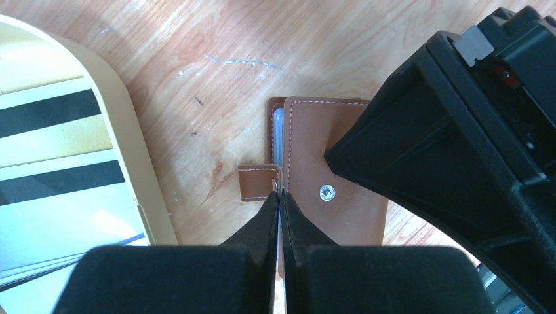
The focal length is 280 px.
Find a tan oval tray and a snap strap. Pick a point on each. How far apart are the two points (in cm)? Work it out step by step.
Tan oval tray: pixel (141, 170), depth ≈ 13.2 cm
Snap strap: pixel (258, 182), depth ≈ 15.8 cm
Offset across the image ≈ 5.3 cm
Depth offset = 15.8 − 13.2 = 2.6 cm
Total distance = √(offset across the image² + depth offset²) = √(5.3² + 2.6²) = 5.9 cm
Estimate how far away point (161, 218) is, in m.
0.145
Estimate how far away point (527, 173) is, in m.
0.070
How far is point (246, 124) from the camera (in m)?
0.166
